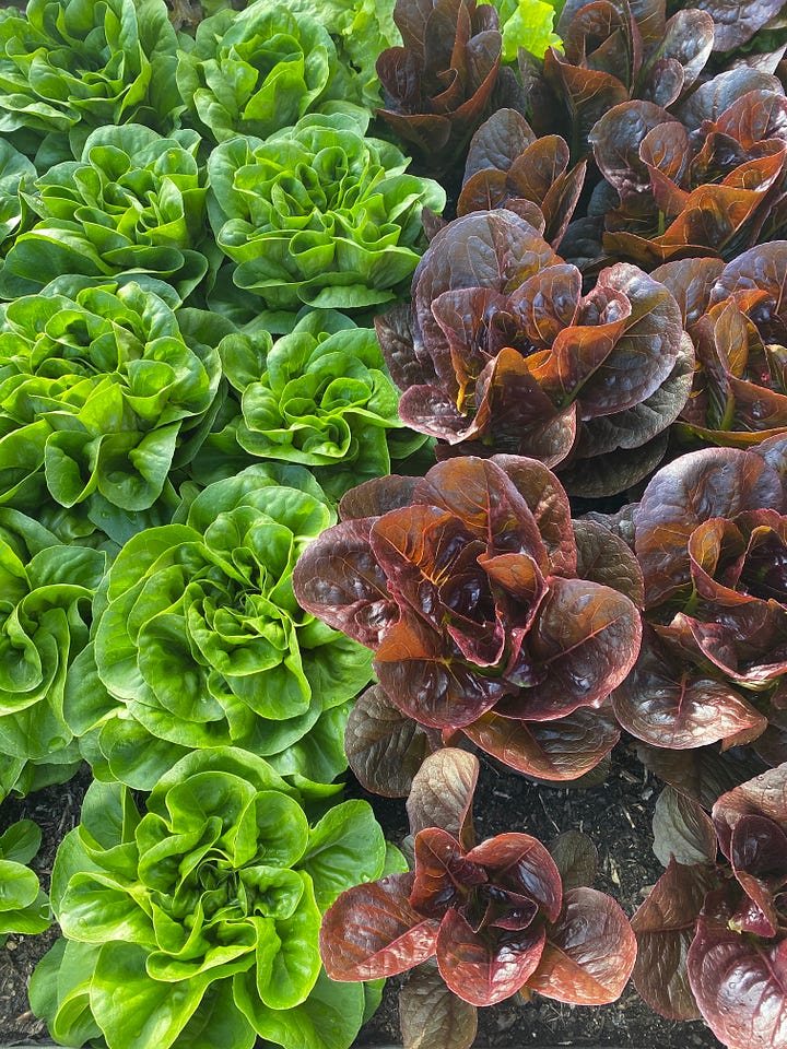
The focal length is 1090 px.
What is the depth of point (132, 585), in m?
0.798
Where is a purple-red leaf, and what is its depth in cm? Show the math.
Position in the image: (670, 939)
Endpoints: (660, 1013), (680, 864)
Apparent size = √((680 - 660)² + (1013 - 864)²) = 150 px
True size ≈ 9.6 cm
Distance from the camera = focal length × true size / apparent size = 1090 × 9.6 / 150 = 69.8 cm
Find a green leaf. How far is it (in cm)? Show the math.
Position in the image: (343, 850)
Endpoints: (318, 905), (366, 802)
Apparent size = √((366 - 318)² + (905 - 802)²) = 114 px
True size ≈ 8.1 cm
Distance from the camera = focal length × true size / apparent size = 1090 × 8.1 / 114 = 77.4 cm
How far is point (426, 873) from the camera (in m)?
0.686
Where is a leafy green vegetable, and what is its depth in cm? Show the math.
Position in the image: (220, 638)
Endpoints: (148, 787), (294, 466)
Apparent size = √((294 - 148)² + (787 - 466)²) = 353 px
True size ≈ 25.6 cm
Distance from the camera = focal length × true size / apparent size = 1090 × 25.6 / 353 = 79.0 cm
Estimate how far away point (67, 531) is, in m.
0.879
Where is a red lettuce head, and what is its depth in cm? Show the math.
Position in the image: (483, 606)
Endpoints: (349, 495), (614, 728)
Apparent size = √((614 - 349)² + (728 - 495)²) = 353 px
True size ≈ 22.5 cm
Distance from the camera = focal length × true size / apparent size = 1090 × 22.5 / 353 = 69.5 cm
